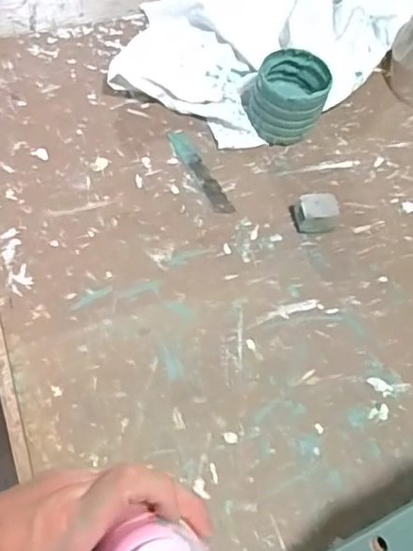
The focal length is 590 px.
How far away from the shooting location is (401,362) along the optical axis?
1.497 feet

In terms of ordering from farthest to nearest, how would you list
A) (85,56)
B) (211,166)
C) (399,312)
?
(85,56), (211,166), (399,312)

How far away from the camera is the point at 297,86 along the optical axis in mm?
540

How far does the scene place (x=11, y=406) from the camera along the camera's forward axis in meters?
0.41

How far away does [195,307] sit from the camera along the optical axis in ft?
1.52

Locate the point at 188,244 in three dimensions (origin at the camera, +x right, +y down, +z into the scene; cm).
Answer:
(-1.5, -2.6, 48.9)

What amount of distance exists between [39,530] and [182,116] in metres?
0.38

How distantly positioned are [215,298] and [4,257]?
171 millimetres

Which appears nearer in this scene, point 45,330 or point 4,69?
point 45,330

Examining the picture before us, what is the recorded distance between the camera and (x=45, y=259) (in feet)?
1.54

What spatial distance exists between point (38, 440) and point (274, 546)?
164mm

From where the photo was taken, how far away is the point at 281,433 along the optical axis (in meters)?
0.42

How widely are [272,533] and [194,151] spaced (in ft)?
1.03

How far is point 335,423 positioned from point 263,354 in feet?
0.22

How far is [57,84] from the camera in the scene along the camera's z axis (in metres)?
0.56

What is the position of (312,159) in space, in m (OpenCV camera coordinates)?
(0.098, -0.108, 0.547)

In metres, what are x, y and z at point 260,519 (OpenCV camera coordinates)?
(0.033, 0.153, 0.392)

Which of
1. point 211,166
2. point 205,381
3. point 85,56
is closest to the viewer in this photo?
point 205,381

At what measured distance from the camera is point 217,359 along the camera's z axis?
0.44 metres

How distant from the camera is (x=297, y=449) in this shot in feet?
1.36

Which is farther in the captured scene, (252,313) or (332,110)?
(332,110)

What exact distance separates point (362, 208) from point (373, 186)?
3.1cm

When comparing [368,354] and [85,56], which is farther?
[85,56]
